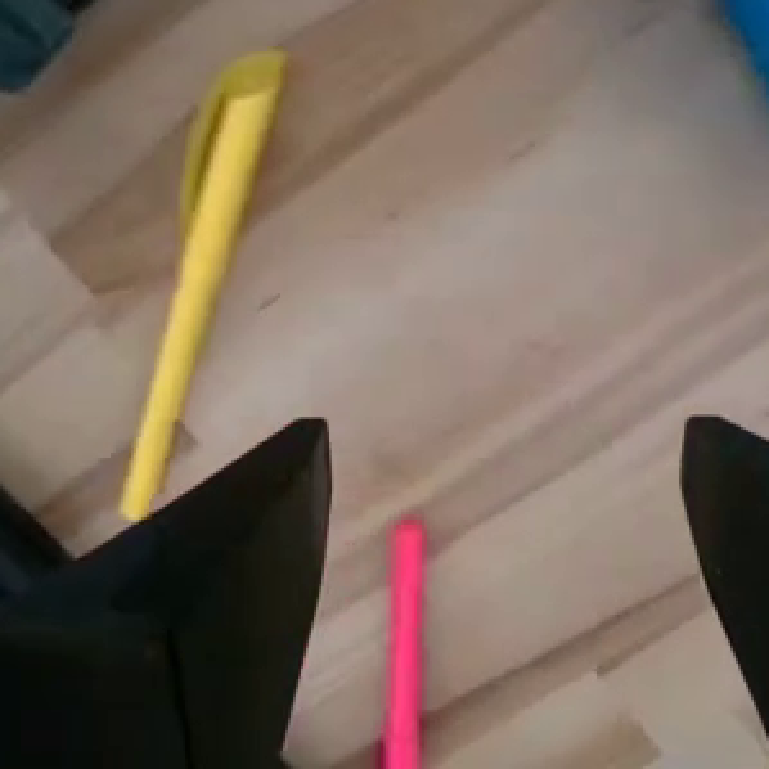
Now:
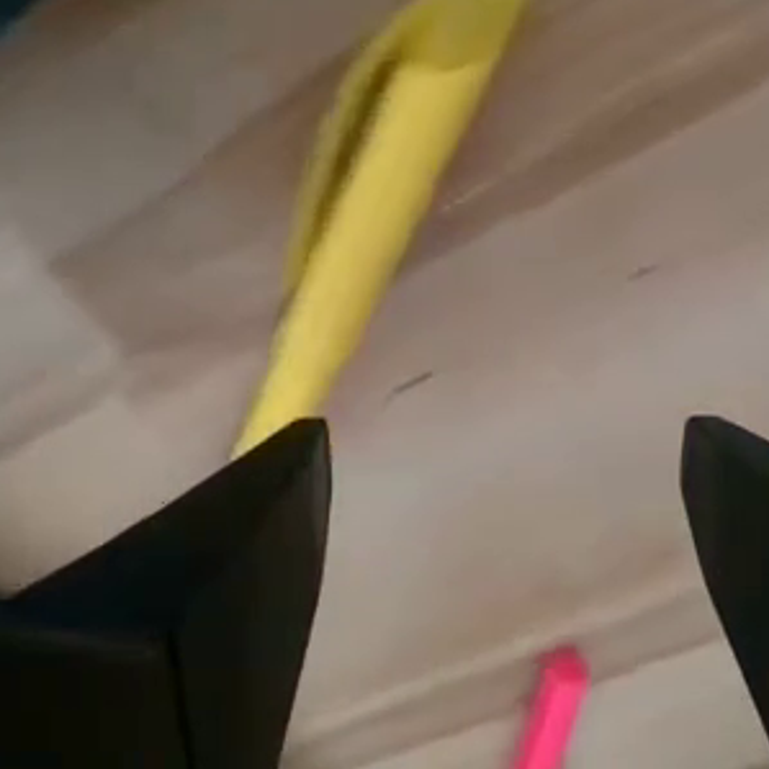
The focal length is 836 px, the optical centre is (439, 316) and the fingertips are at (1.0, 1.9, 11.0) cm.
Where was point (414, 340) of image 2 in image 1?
[262, 273]
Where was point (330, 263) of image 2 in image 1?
[201, 228]
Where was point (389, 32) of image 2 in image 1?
[218, 83]
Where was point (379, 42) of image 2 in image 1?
[215, 89]
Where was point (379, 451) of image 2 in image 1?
[252, 355]
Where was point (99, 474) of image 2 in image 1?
[79, 384]
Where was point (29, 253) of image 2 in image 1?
[35, 234]
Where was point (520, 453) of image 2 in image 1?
[343, 351]
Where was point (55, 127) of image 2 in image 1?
[50, 158]
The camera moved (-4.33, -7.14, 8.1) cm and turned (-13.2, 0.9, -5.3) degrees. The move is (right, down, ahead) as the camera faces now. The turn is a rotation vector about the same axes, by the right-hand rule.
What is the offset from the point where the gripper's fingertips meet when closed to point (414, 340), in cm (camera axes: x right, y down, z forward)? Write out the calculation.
In image 1: (262, 273)
Lens distortion: small
Without the rotation = (262, 273) rotated by (13.2, -0.9, 5.3) degrees = (255, 56)
Parallax in y = 56 - 340 = -284 px
Pixels from centre = 56 - 316 = -260 px
Depth = (focal length × move down - pixels from centre × move ahead) / parallax = (836 × (-7.14) - (-260) × 8.1) / (-284) = (-5969.04 - (-2106)) / (-284) = -3863.04 / (-284) = 13.6 cm
Right of the camera = (x - centre x) × depth / focal length = (414 - 439) × 13.6 / 836 = -0.4 cm
Down from the camera = (y - centre y) × depth / focal length = (340 - 316) × 13.6 / 836 = 0.4 cm
Offset = (right, down, depth) - fingertips = (-0.4, 0.4, 13.6) - (1.0, 1.9, 11.0) = (-1.4, -1.5, 2.6) cm
Would closing now pinch that exact spot? no
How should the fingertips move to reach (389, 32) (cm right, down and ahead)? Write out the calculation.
In image 1: (218, 83)
Lens distortion: small
Without the rotation = (218, 83) rotated by (13.2, -0.9, 5.3) degrees = (215, -168)
Parallax in y = -168 - 32 = -200 px
Pixels from centre = -168 - 316 = -484 px
Depth = (focal length × move down - pixels from centre × move ahead) / parallax = (836 × (-7.14) - (-484) × 8.1) / (-200) = (-5969.04 - (-3920.4)) / (-200) = -2048.64 / (-200) = 10.2 cm
Right of the camera = (x - centre x) × depth / focal length = (389 - 439) × 10.2 / 836 = -0.6 cm
Down from the camera = (y - centre y) × depth / focal length = (32 - 316) × 10.2 / 836 = -3.5 cm
Offset = (right, down, depth) - fingertips = (-0.6, -3.5, 10.2) - (1.0, 1.9, 11.0) = (-1.6, -5.4, -0.8) cm
Would closing now pinch that exact spot? no
